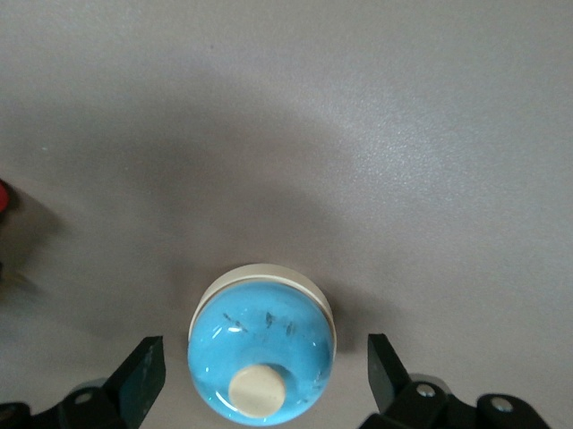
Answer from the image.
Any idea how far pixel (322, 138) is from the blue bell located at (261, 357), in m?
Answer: Roughly 0.086 metres in a straight line.
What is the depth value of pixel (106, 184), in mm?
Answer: Roughly 142 millimetres.
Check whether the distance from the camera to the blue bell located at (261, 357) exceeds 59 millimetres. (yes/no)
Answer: Yes.
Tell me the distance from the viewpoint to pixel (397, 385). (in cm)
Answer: Around 11.3 centimetres.
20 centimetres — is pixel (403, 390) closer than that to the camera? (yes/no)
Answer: Yes.
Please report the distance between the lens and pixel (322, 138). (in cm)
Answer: Estimated at 14.0 centimetres.
